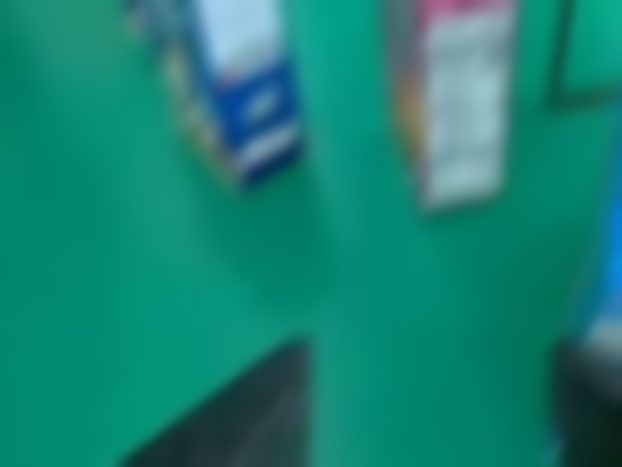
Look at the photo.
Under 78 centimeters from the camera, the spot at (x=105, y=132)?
Yes.
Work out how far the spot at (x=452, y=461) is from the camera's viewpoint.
26.8 centimeters.
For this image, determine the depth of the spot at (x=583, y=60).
41.8 centimeters.
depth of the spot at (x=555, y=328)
30.0 centimeters.
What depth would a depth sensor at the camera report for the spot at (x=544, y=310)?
30.7 centimeters.
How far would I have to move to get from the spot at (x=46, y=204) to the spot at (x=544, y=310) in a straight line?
26.3 centimeters.
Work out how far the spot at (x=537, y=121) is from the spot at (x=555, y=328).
13.8 centimeters.
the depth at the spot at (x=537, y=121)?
38.9 centimeters.
